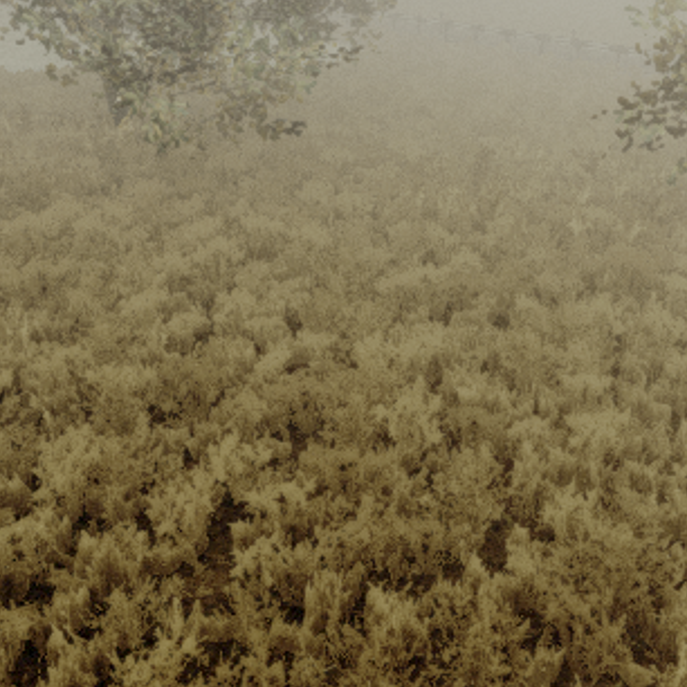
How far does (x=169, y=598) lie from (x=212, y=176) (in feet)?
27.0

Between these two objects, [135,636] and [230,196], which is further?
[230,196]

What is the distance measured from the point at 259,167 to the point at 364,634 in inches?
391

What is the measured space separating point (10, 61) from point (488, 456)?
2707 centimetres

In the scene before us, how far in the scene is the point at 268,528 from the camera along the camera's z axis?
5.56m

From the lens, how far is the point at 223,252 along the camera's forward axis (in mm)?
9240

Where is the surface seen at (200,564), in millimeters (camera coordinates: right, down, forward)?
(-893, 1458, 5485)

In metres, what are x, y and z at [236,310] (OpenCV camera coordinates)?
(-1.08, -0.41, 8.24)

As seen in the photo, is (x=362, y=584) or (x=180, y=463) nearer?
(x=362, y=584)

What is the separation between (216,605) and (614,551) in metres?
2.62

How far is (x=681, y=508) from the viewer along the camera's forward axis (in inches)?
204

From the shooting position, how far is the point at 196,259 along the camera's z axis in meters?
9.10

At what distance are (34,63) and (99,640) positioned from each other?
26.0m

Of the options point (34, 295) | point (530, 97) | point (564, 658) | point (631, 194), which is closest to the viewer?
point (564, 658)

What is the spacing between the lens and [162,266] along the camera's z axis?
31.0 feet

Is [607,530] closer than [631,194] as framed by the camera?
Yes

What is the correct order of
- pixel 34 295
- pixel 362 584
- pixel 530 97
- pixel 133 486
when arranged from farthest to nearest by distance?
pixel 530 97
pixel 34 295
pixel 133 486
pixel 362 584

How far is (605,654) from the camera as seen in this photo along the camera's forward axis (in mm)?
4235

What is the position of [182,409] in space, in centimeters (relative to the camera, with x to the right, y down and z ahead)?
(-139, 55, 726)

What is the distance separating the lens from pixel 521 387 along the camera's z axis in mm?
6975

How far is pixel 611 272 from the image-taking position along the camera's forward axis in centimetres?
884

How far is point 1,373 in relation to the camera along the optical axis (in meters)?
7.45
